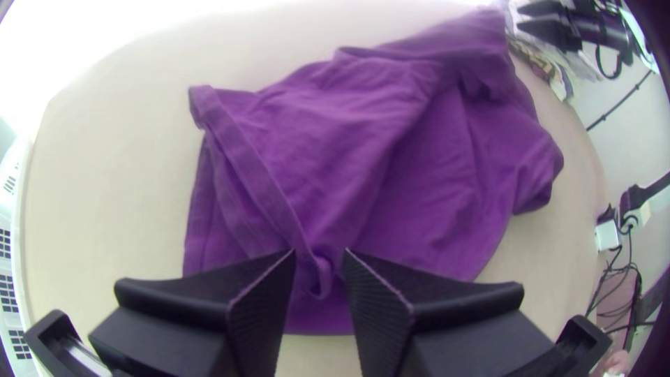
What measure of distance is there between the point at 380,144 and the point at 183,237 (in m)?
0.17

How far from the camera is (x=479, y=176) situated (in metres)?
0.20

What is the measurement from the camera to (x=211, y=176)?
0.17 meters

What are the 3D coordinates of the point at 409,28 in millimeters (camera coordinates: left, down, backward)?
(-144, -259, -296)

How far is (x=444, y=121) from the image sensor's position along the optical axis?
8.32 inches

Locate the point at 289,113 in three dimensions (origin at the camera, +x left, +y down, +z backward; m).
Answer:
(0.022, -0.061, -0.178)

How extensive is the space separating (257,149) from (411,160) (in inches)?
5.00

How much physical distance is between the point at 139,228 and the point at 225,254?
0.307 ft

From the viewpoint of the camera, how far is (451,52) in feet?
0.70

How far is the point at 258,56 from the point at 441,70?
21.0 cm

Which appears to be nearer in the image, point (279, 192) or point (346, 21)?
point (279, 192)

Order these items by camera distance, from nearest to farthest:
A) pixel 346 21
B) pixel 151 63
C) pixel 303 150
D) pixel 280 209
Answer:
pixel 280 209, pixel 303 150, pixel 151 63, pixel 346 21

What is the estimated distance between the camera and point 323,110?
0.575 ft

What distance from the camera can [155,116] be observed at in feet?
0.68

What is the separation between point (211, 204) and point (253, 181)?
0.161ft

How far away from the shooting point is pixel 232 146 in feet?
0.49

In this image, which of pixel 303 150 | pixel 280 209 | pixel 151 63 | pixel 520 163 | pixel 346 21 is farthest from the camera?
pixel 346 21

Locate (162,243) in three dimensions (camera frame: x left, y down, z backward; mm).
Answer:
(129, 42, -167)

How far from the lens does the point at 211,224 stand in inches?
6.45

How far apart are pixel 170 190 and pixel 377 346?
0.20m

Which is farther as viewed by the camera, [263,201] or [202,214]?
[202,214]

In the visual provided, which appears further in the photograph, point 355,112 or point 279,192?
point 355,112

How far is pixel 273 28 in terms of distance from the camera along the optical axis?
0.27 meters
